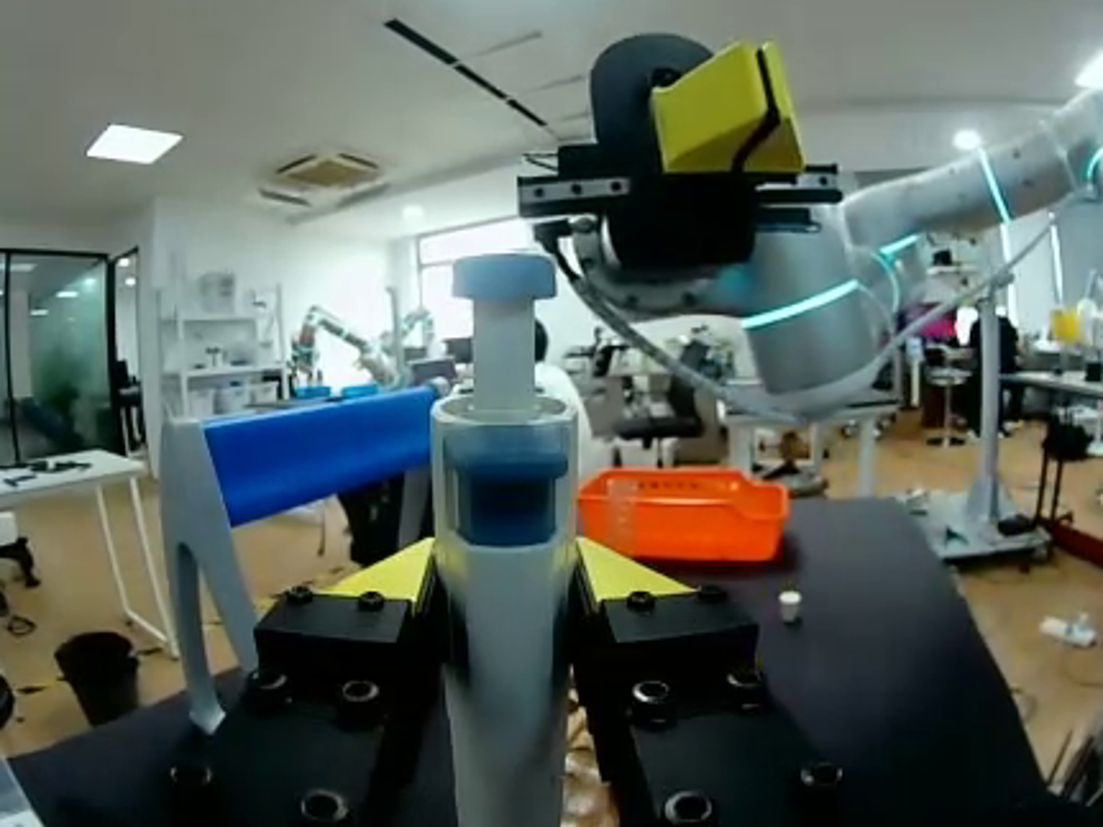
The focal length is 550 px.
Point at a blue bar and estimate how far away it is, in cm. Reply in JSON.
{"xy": [285, 457], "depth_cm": 34.5}
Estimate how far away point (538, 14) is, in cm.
234.5
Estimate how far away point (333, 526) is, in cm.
308.7
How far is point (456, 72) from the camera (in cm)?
292.8
